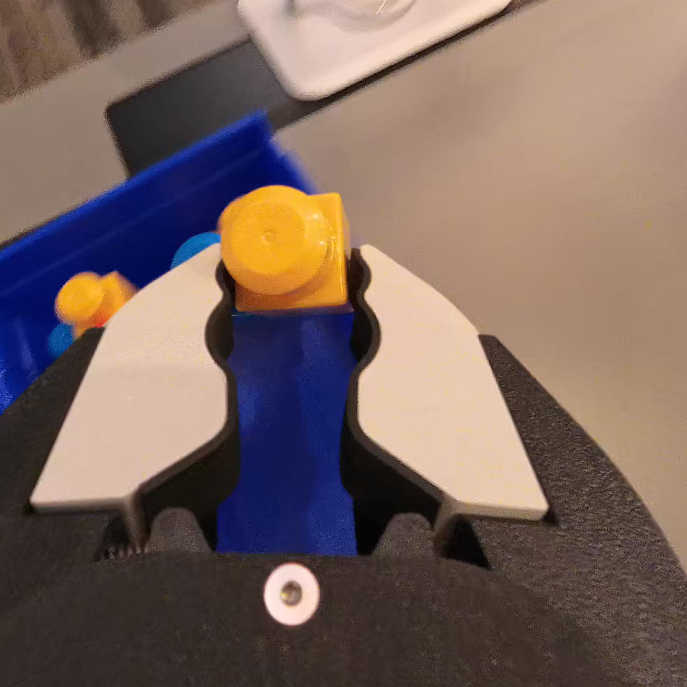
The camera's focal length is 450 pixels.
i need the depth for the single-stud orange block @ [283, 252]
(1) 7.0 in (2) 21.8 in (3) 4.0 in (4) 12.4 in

3

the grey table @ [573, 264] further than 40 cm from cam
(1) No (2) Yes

1

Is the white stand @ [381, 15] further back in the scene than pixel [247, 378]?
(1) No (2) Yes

2

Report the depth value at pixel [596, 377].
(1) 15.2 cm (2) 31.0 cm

2

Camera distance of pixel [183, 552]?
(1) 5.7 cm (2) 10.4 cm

1

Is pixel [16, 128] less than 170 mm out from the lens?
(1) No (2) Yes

1

